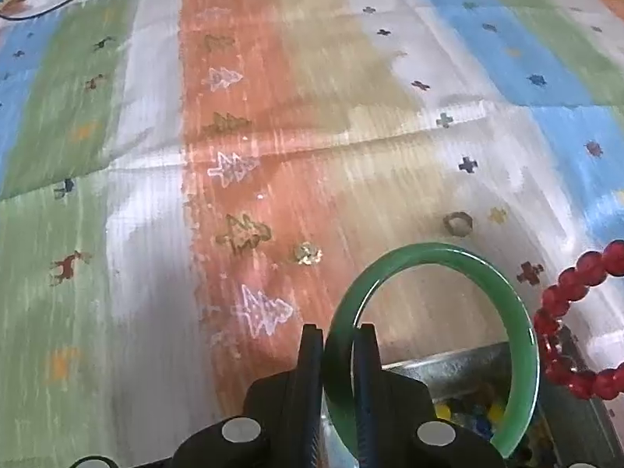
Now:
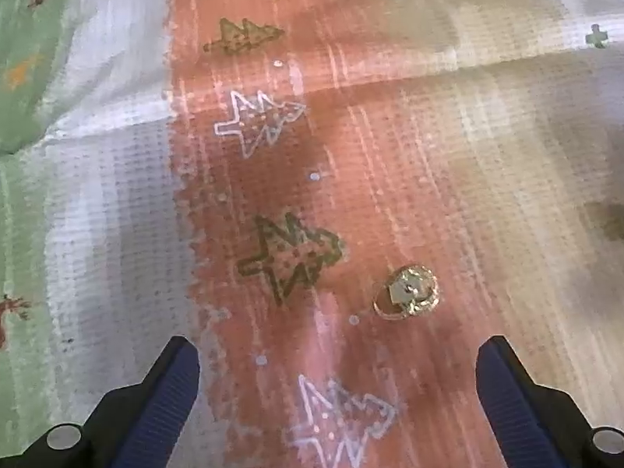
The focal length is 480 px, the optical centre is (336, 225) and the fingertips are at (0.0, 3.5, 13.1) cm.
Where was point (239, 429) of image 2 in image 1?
[209, 308]
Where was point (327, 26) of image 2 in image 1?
[276, 119]
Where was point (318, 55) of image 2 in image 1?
[268, 135]
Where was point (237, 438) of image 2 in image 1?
[207, 312]
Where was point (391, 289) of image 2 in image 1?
[295, 251]
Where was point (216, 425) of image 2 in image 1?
[197, 307]
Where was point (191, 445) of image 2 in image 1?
[182, 318]
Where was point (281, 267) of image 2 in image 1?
[238, 240]
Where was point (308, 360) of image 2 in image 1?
[248, 280]
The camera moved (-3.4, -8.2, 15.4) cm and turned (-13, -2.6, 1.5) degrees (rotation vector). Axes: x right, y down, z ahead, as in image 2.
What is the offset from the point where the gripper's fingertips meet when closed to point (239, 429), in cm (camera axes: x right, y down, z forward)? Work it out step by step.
Match in image 1: (209, 308)
Lens distortion: large, but it has little effect on this depth
Without the rotation = (209, 308) rotated by (13, 2.6, -1.5) degrees = (234, 201)
Shift in y = 201 - 429 = -228 px
Pixels from centre = 201 - 225 = -24 px
Depth = (focal length · move down - pixels from centre · move ahead) / shift = (480 · (-8.2) - (-24) · 15.4) / (-228) = (-3936 - (-369.6)) / (-228) = -3566.4 / (-228) = 15.6 cm
Right of the camera ≈ -3.5 cm
Down from the camera ≈ 7.3 cm
Offset = (right, down, depth) - fingertips = (-3.5, 7.3, 15.6) - (0.0, 3.5, 13.1) = (-3.5, 3.8, 2.5) cm
Between the fingers? no
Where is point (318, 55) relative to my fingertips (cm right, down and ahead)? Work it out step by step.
Match in image 1: (268, 135)
Lens distortion: too large to triangulate
Depth ≈ 22.8 cm
Right of the camera ≈ -0.9 cm
Down from the camera ≈ -8.4 cm
Offset = (right, down, depth) - fingertips = (-0.9, -8.4, 22.8) - (0.0, 3.5, 13.1) = (-0.9, -11.9, 9.7) cm
Between the fingers? no
